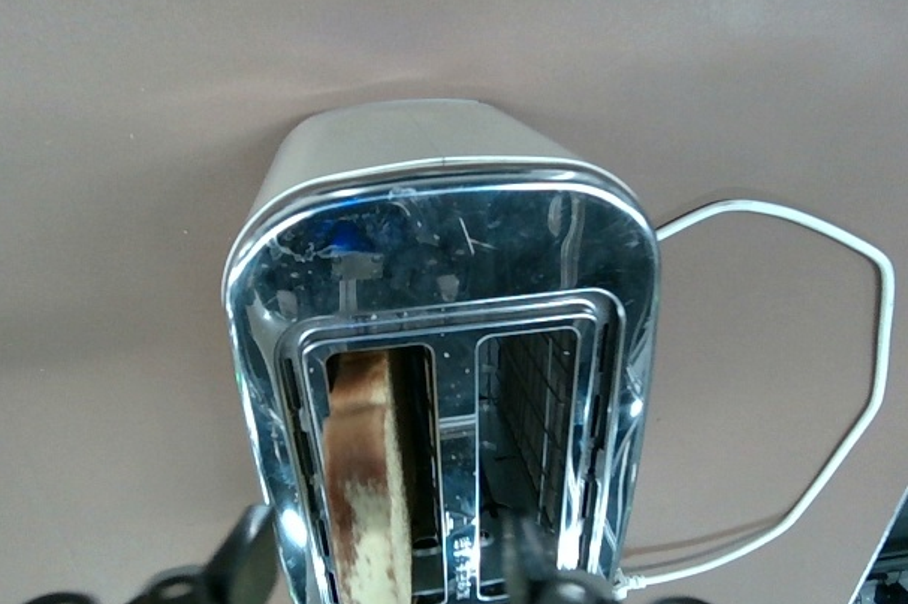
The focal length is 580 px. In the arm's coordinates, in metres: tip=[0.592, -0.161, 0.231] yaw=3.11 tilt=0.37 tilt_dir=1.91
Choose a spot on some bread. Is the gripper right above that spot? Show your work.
Bread: at (364, 432)
Where the gripper would land: (390, 498)
Gap right in the picture ~ -0.006 m
Gap up in the picture ~ 0.014 m
Picture right, in the arm's axes = (cos(yaw), sin(yaw)) = (cos(3.11), sin(3.11)) = (-1.000, 0.032)
Picture up, in the arm's axes = (-sin(yaw), cos(yaw)) = (-0.032, -1.000)
Move = gap right * picture right + gap up * picture up = -0.006 * (-1.000, 0.032) + 0.014 * (-0.032, -1.000) = (0.006, -0.014) m
New position = tip + move = (0.592, -0.161) + (0.006, -0.014) = (0.598, -0.175) m
Length of the move = sqrt(0.006**2 + (-0.014)**2) = 0.015 m
Lined up (within 0.02 m)? 0.015 < 0.02, so yes
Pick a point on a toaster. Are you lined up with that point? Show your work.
Toaster: at (427, 230)
Where the gripper would land: (390, 498)
Gap right in the picture ~ 0.017 m
Gap up in the picture ~ 0.073 m
Picture right, in the arm's axes = (cos(yaw), sin(yaw)) = (cos(3.11), sin(3.11)) = (-1.000, 0.032)
Picture up, in the arm's axes = (-sin(yaw), cos(yaw)) = (-0.032, -1.000)
Move = gap right * picture right + gap up * picture up = 0.017 * (-1.000, 0.032) + 0.073 * (-0.032, -1.000) = (-0.019, -0.072) m
New position = tip + move = (0.592, -0.161) + (-0.019, -0.072) = (0.573, -0.233) m
Length of the move = sqrt((-0.019)**2 + (-0.072)**2) = 0.074 m
Lined up (within 0.02 m)? 0.074 >= 0.02, so no
